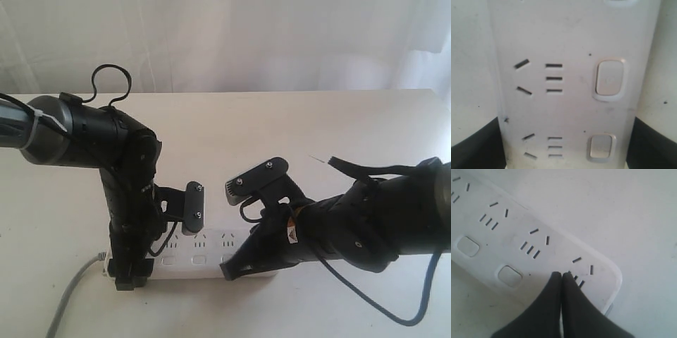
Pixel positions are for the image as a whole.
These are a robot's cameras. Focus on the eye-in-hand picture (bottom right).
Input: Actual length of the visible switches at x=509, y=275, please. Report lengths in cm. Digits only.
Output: 2.0
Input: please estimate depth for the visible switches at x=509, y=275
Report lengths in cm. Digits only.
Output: 15.2
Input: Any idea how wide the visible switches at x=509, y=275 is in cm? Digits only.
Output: 1.4
